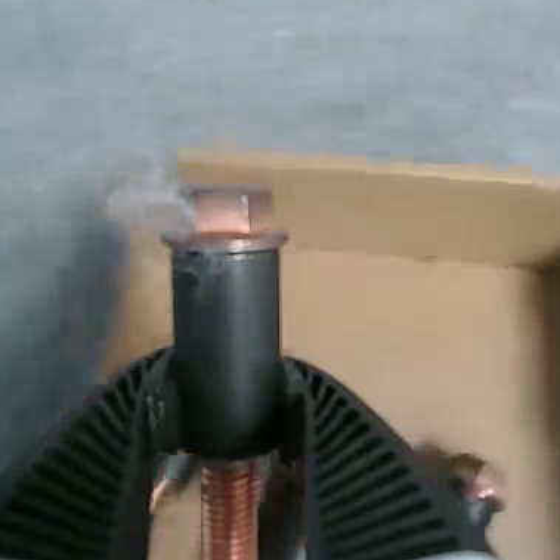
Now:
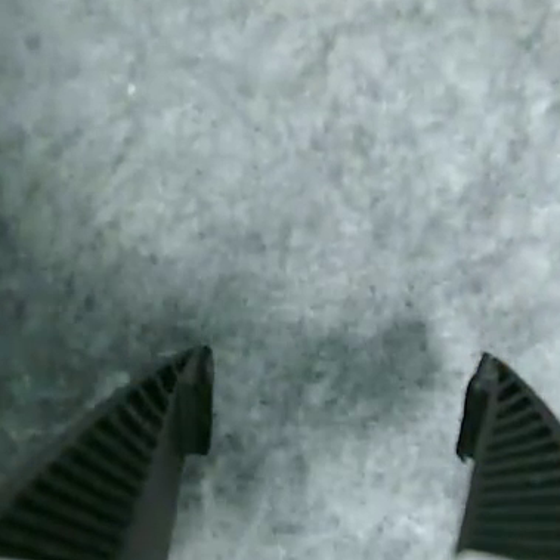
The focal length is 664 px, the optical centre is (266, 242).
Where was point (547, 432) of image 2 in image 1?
on the gripper
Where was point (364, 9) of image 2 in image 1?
out of view
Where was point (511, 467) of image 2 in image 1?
on the gripper
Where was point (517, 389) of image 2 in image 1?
on the gripper
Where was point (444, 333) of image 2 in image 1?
out of view
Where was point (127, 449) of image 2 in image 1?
on the gripper
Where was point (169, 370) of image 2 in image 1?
on the gripper
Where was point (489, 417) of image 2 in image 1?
on the gripper
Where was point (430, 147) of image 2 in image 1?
out of view
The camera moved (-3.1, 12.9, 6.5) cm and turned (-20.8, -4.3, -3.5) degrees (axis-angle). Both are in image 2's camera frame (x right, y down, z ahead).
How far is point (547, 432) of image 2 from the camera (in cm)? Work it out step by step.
In image 1: it moves with the camera, so can't triangulate
Depth: about 9.8 cm
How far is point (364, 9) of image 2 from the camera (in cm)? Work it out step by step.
In image 1: out of view, so can't triangulate
Depth: about 14.0 cm
